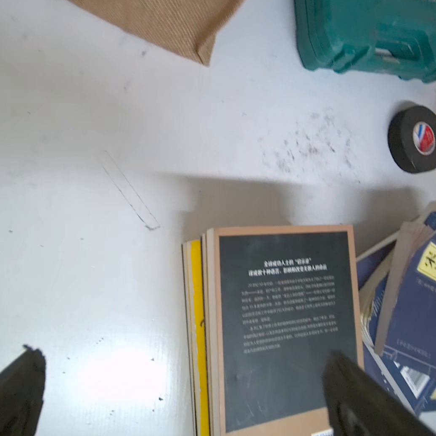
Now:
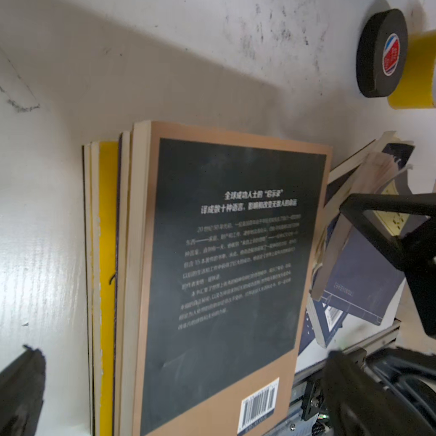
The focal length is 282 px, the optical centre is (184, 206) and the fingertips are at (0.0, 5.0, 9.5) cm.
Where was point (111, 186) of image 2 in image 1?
[198, 264]
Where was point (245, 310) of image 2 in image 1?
[297, 350]
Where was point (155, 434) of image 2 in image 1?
[239, 434]
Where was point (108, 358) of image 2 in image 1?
[201, 382]
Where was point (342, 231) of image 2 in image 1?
[392, 292]
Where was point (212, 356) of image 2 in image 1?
[276, 383]
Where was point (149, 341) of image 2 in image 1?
[225, 355]
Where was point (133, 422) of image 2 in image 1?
[220, 416]
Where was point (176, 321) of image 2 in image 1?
[242, 346]
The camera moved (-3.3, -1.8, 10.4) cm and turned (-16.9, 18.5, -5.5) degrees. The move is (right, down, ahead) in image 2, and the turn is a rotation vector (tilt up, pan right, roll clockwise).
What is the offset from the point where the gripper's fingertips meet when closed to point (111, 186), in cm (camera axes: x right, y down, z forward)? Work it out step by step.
Match in image 1: (198, 264)
Lens distortion: small
With the camera's turn undone = (198, 264) rotated by (16.9, -18.5, 5.5) degrees = (103, 177)
Parallax in y = 177 - 186 = -9 px, too small to triangulate
Depth ~ 14.2 cm
Right of the camera = (x - centre x) * depth / focal length = (111 - 184) * 14.2 / 282 = -3.7 cm
Down from the camera = (y - centre y) * depth / focal length = (186 - 206) * 14.2 / 282 = -1.0 cm
Offset = (right, down, depth) - fingertips = (-3.7, -1.0, 14.2) - (0.0, 5.0, 9.5) = (-3.7, -6.0, 4.7) cm
Is that point where the fingertips would close? no
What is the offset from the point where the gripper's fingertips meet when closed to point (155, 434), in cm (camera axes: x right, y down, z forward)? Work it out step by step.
Match in image 1: (239, 434)
Lens distortion: small
With the camera's turn undone = (239, 434) rotated by (16.9, -18.5, 5.5) degrees = (130, 320)
Parallax in y = 320 - 434 = -114 px
Pixels from centre = 320 - 206 = 114 px
Depth = (focal length * move down - pixels from centre * move ahead) / parallax = (282 * (-1.8) - 114 * 10.4) / (-114) = (-507.6 - 1185.6) / (-114) = -1693.2 / (-114) = 14.9 cm
Right of the camera ~ -1.5 cm
Down from the camera ~ 11.3 cm
Offset = (right, down, depth) - fingertips = (-1.5, 11.3, 14.9) - (0.0, 5.0, 9.5) = (-1.5, 6.3, 5.4) cm
Is that point where the fingertips would close? no
